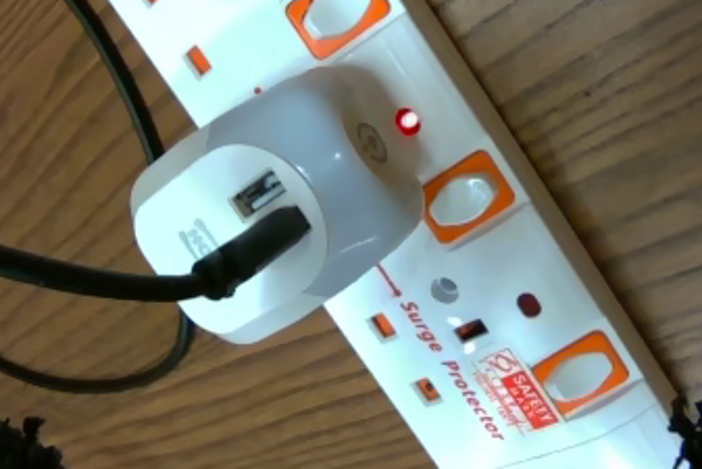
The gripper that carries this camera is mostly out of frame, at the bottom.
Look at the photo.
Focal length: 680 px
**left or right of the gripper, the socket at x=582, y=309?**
right

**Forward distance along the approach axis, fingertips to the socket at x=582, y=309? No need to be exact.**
approx. 7 cm

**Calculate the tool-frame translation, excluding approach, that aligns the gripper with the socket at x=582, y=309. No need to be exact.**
5 cm right, 2 cm down

